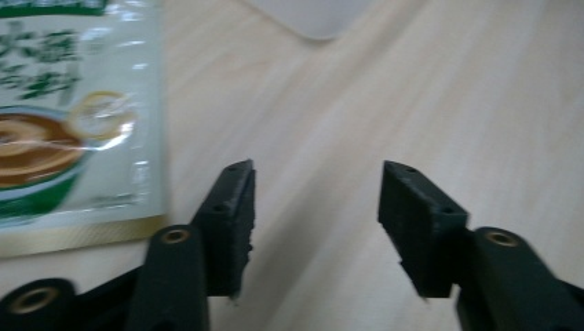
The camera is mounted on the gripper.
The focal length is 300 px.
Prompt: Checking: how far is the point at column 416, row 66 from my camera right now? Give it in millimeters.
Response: 191 millimetres

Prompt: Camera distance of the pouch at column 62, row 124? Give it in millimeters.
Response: 143 millimetres

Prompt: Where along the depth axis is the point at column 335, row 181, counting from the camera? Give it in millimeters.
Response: 157 millimetres

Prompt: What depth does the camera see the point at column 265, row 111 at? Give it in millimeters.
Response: 169 millimetres

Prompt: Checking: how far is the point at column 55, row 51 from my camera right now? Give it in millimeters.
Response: 160 millimetres

